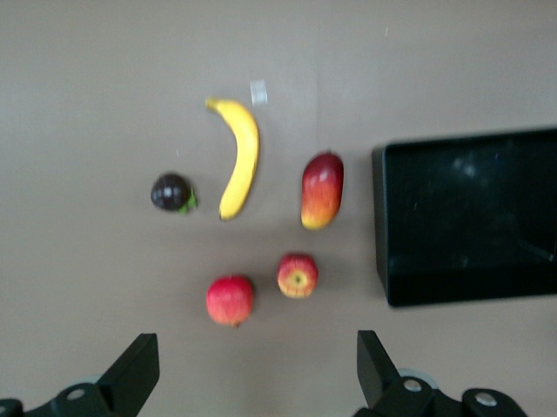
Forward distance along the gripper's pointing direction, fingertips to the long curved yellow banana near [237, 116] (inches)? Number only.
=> 14.2
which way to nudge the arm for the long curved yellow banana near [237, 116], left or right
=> left
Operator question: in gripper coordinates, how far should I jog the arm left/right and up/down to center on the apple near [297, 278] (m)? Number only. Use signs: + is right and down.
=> (0.034, 0.071)
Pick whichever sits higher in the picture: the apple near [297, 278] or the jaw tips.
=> the apple near [297, 278]
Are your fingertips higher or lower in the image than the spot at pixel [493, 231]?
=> lower
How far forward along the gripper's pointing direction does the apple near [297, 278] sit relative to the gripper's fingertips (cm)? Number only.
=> 35.1
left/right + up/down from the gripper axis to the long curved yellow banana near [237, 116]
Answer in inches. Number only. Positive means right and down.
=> (-2.2, -6.9)
